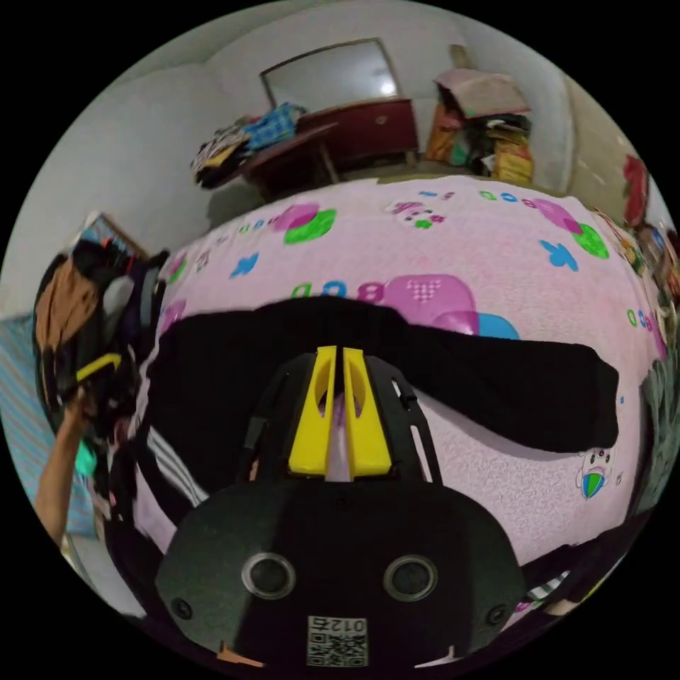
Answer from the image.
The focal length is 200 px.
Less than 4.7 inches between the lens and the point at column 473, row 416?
No.

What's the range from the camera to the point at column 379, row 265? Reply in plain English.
In this image, the depth of the point at column 379, row 265 is roughly 11.3 inches.

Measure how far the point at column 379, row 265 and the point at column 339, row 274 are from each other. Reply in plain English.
The vector from the point at column 379, row 265 to the point at column 339, row 274 has a length of 2.5 inches.

